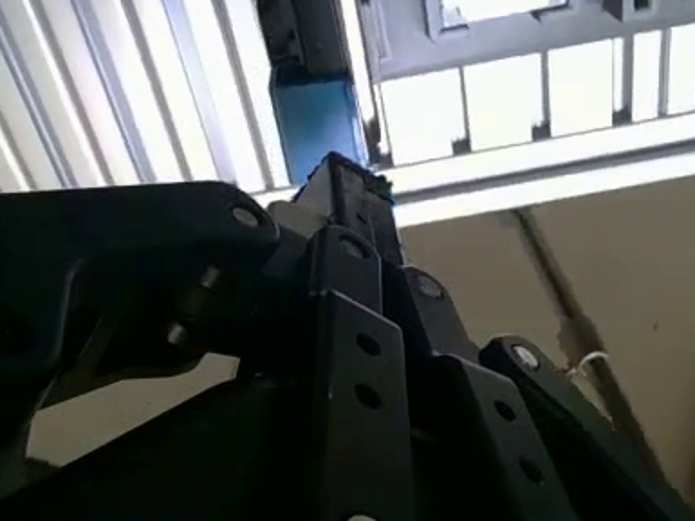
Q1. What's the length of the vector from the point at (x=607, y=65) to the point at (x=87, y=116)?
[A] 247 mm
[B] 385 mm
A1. [A]

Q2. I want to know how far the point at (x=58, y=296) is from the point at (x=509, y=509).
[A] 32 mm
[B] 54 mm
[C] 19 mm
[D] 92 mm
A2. [B]

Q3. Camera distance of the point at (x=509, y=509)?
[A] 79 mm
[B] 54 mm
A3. [A]

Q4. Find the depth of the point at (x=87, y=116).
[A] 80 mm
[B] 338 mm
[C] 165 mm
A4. [B]

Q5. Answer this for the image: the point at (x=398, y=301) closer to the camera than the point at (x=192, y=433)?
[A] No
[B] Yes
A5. [A]

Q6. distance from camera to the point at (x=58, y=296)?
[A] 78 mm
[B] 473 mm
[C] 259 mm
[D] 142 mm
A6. [A]

